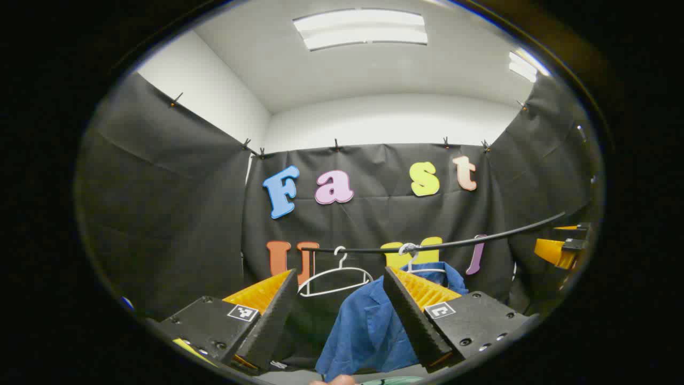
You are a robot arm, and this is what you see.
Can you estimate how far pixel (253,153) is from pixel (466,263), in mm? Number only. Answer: 1581
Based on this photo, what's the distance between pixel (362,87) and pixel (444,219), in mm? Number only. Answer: 2199
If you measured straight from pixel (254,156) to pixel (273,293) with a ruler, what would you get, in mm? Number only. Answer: 1200
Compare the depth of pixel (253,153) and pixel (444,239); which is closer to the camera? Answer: pixel (444,239)
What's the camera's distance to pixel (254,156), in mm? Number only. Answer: 1082
